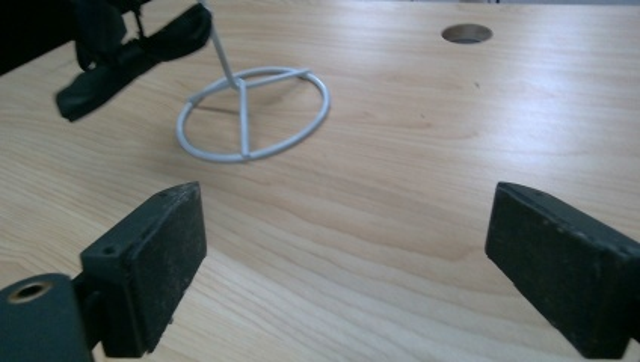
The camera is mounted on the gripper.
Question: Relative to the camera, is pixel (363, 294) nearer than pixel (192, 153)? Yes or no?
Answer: Yes

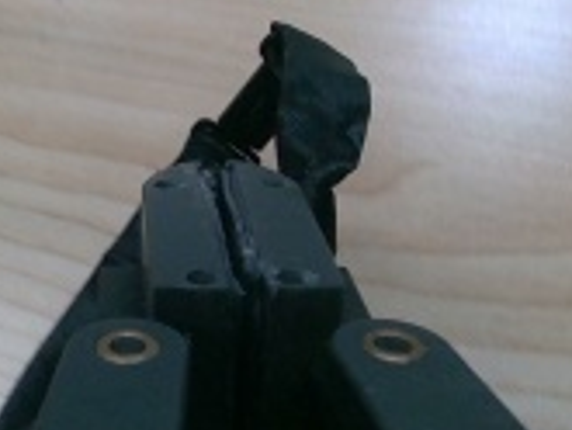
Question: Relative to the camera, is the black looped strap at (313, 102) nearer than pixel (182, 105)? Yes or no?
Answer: Yes

